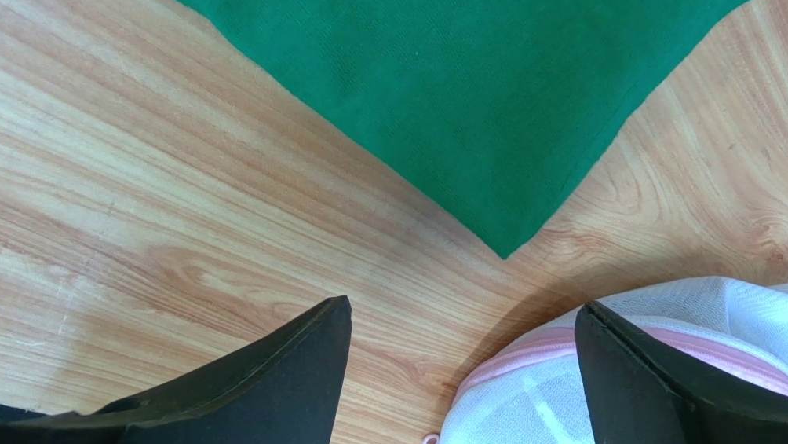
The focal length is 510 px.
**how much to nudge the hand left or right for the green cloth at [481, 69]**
right by 0.005 m

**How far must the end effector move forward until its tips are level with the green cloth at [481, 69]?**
~0.041 m

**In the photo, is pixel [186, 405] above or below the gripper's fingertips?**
below

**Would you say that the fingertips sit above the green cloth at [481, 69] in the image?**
no

